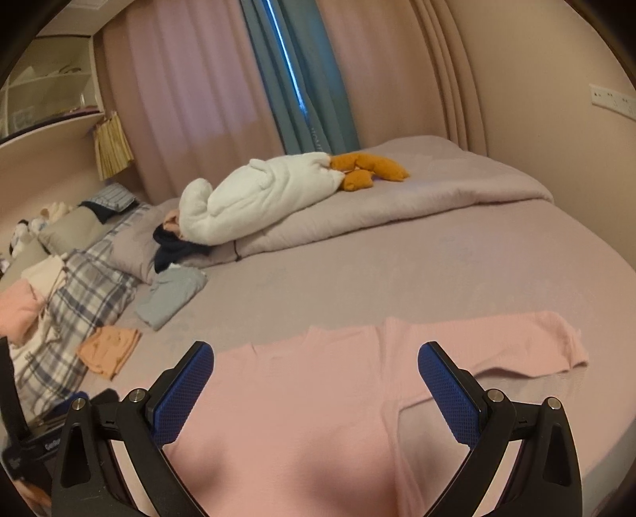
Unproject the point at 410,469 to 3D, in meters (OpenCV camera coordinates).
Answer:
(0.107, 0.223, 0.200)

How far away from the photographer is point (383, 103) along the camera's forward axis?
1.115 m

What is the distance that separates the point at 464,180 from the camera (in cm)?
60.4

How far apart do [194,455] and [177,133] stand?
162.7cm

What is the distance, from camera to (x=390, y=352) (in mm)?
350

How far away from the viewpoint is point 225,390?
36.2 centimetres

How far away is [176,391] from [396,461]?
266 millimetres

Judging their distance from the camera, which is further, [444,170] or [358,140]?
[358,140]

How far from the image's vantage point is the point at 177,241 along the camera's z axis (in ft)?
2.360

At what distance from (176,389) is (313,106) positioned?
4.639 ft

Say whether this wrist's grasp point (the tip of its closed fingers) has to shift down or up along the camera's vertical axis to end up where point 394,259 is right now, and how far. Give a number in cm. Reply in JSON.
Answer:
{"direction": "up", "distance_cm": 6.9}

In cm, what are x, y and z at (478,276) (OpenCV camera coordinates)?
(32.0, 0.4, 41.0)

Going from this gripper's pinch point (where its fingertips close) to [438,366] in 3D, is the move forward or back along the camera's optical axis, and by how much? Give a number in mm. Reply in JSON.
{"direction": "back", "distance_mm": 38}

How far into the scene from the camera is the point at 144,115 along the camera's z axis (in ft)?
3.403

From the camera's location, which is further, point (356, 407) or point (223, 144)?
point (223, 144)

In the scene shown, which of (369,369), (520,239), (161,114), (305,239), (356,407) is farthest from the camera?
(161,114)

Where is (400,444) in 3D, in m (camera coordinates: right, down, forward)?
(0.100, 0.204, 0.231)

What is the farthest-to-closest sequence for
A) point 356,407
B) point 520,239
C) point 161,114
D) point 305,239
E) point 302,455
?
point 161,114 > point 305,239 > point 520,239 > point 356,407 > point 302,455

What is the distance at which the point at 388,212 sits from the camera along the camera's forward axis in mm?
644

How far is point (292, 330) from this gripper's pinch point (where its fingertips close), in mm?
329

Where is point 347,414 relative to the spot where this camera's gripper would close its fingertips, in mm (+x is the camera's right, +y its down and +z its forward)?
(39, 149, 157)

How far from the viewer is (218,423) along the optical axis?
1.014ft

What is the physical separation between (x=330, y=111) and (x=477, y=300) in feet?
4.035

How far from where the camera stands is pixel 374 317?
0.418 meters

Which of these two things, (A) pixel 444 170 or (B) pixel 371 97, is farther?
(B) pixel 371 97

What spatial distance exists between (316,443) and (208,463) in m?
0.166

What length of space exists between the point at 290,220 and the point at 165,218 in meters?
0.429
